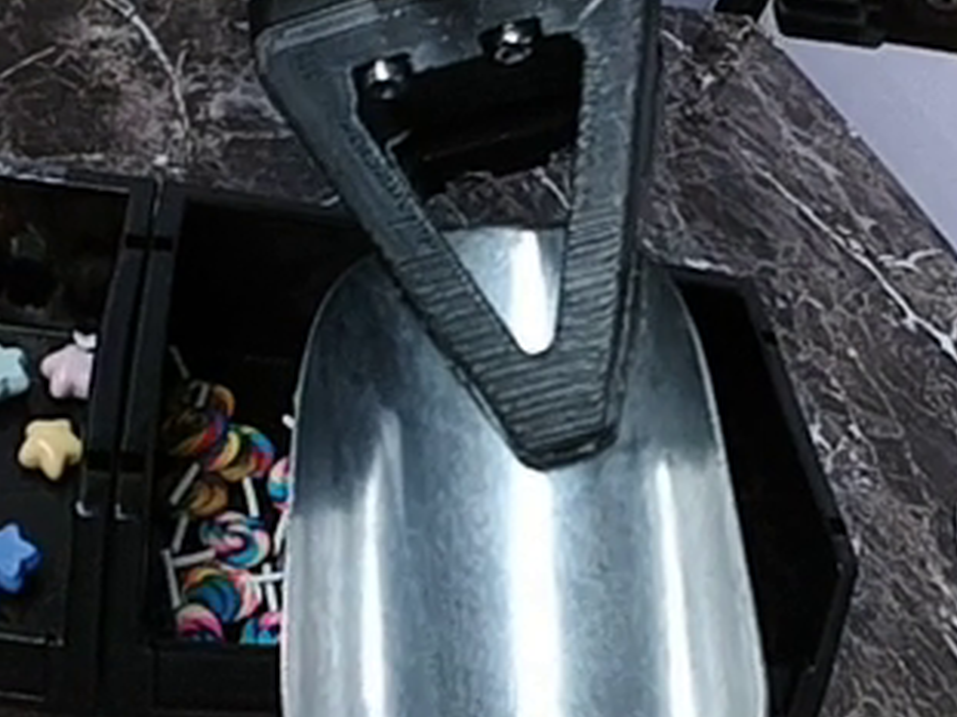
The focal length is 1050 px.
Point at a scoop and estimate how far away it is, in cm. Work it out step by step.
Location: (524, 675)
Edge pixels: (284, 681), (764, 686)
Span in pixels = √((764 − 284)² + (686 − 681)²) = 480 px
True span ≈ 6.4 cm
Depth = focal length × true span ÷ span in pixels = 1050 × 6.4 ÷ 480 = 14.0 cm
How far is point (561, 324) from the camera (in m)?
0.160
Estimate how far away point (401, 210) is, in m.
0.160
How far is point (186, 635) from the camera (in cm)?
30.7
